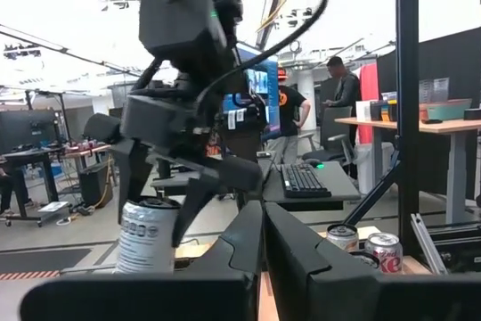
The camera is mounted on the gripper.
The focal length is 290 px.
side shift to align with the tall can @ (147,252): left 3.6 inches
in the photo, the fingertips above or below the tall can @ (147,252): above
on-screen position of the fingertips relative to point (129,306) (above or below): above
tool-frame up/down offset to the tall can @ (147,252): down 4.5 inches
